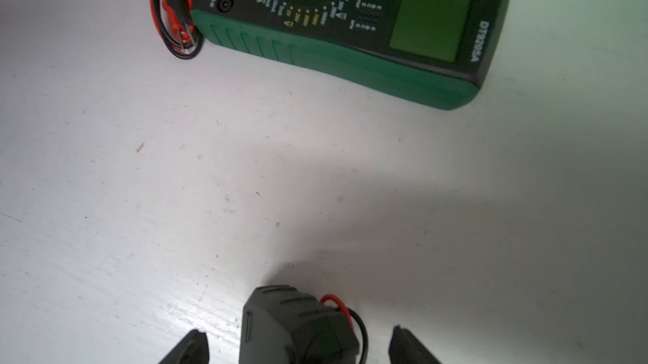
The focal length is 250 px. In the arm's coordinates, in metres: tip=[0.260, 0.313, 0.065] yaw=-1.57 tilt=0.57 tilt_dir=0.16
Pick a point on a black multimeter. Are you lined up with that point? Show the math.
Black multimeter: pixel (297, 356)
Going straight down, the gripper lands at: (299, 342)
Offset right in the picture ~ 0.000 m
Offset up in the picture ~ -0.003 m
Picture right, in the arm's axes = (cos(yaw), sin(yaw)) = (cos(-1.57), sin(-1.57)) = (0.001, -1.000)
Picture up, in the arm's axes = (-sin(yaw), cos(yaw)) = (1.000, 0.001)
Move = offset right * picture right + offset up * picture up = 0.000 * (0.001, -1.000) + (-0.003) * (1.000, 0.001) = (-0.003, 0.000) m
Goal = tip + move = (0.260, 0.313) + (-0.003, 0.000) = (0.257, 0.313) m
Distance to move = sqrt((-0.003)**2 + 0.000**2) = 0.003 m
Lined up (within 0.02 m)? 0.003 < 0.02, so yes
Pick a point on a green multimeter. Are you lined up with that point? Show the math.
Green multimeter: pixel (343, 38)
Going straight down, the gripper lands at: (299, 342)
Offset right in the picture ~ 0.021 m
Offset up in the picture ~ 0.133 m
Picture right, in the arm's axes = (cos(yaw), sin(yaw)) = (cos(-1.57), sin(-1.57)) = (0.001, -1.000)
Picture up, in the arm's axes = (-sin(yaw), cos(yaw)) = (1.000, 0.001)
Move = offset right * picture right + offset up * picture up = 0.021 * (0.001, -1.000) + 0.133 * (1.000, 0.001) = (0.133, -0.021) m
Goal = tip + move = (0.260, 0.313) + (0.133, -0.021) = (0.393, 0.292) m
Distance to move = sqrt(0.133**2 + (-0.021)**2) = 0.135 m
Lined up (within 0.02 m)? 0.135 >= 0.02, so no
